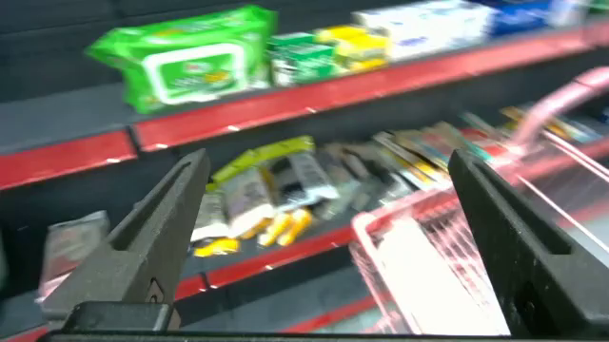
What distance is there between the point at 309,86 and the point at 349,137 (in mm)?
498

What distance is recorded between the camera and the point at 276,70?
452 mm

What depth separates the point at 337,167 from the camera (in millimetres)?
838

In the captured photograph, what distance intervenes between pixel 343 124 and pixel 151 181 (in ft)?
1.793

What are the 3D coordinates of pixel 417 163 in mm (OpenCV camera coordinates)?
(320, -21, 873)

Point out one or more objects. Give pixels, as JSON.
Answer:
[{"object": "pink cart", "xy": [447, 256]}]

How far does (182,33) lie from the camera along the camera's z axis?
0.379 meters

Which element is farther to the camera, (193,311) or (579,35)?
(193,311)

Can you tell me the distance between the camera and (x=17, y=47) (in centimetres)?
59.8

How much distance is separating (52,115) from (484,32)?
0.721 meters

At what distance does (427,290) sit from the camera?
16.52 inches

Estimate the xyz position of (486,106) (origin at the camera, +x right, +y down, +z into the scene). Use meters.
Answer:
(0.623, -0.219, 1.053)

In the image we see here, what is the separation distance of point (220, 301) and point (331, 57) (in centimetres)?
85.1

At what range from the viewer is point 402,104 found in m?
0.930

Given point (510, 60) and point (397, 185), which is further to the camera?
point (397, 185)

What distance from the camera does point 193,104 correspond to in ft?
1.425

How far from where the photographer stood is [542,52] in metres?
0.581

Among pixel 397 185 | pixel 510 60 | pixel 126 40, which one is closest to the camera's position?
pixel 126 40
